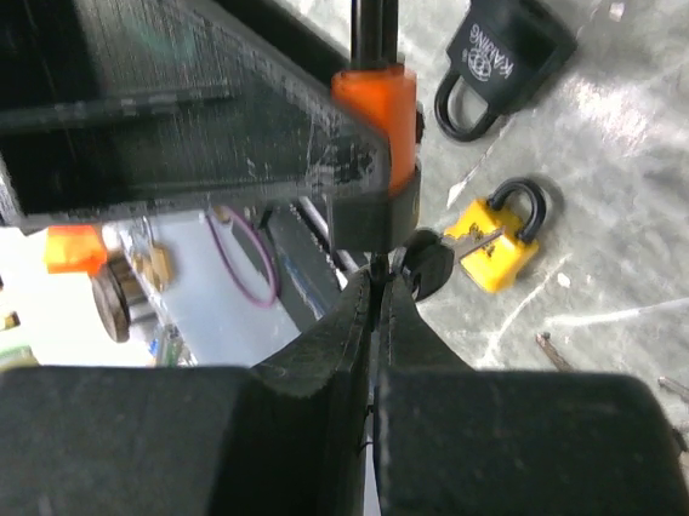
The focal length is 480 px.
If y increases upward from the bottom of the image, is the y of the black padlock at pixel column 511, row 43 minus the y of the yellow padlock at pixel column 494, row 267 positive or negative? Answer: positive
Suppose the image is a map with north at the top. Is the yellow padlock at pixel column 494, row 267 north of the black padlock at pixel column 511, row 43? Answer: no
